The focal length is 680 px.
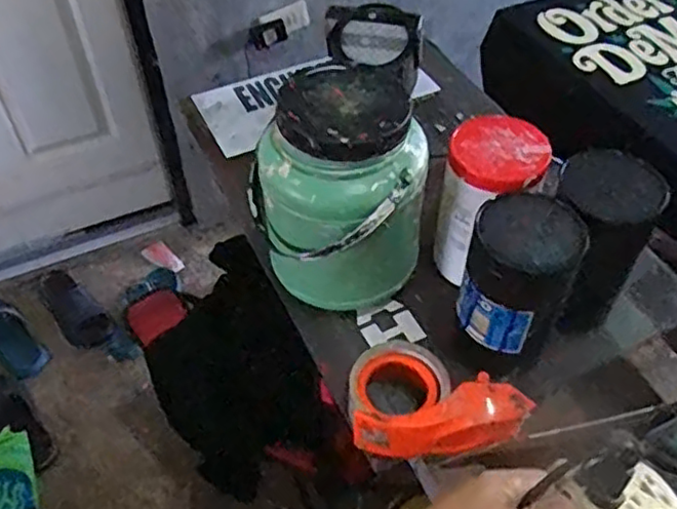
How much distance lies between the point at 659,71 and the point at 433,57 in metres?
0.351

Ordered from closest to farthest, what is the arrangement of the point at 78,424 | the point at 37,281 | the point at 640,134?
1. the point at 640,134
2. the point at 78,424
3. the point at 37,281

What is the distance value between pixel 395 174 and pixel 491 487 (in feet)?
0.928

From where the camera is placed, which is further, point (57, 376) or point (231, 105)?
point (57, 376)

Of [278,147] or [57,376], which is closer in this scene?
[278,147]

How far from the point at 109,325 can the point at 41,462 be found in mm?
415

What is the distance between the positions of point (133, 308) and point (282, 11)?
1.028 meters

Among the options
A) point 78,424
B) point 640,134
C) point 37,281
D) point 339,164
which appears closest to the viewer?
point 339,164

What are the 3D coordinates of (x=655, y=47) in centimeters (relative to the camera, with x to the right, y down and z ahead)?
(51.7, -33.7, 110.2)

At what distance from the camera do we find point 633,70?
1059 mm

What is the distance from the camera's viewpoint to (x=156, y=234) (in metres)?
2.144

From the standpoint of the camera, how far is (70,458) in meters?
1.728

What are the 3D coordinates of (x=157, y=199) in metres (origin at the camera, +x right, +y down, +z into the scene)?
(-0.572, -0.173, 2.138)

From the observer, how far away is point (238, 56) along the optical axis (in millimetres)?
1856

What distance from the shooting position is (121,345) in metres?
1.919

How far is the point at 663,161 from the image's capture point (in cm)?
93.2

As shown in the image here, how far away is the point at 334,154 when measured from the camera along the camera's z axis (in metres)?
0.592

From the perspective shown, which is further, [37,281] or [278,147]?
[37,281]

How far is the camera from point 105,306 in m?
2.035

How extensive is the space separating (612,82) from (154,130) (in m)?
1.428

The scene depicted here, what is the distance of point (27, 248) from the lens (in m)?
2.025

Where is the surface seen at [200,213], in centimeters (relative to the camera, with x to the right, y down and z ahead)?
(-44.3, -13.0, 217.4)

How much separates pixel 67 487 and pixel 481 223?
145.9 cm
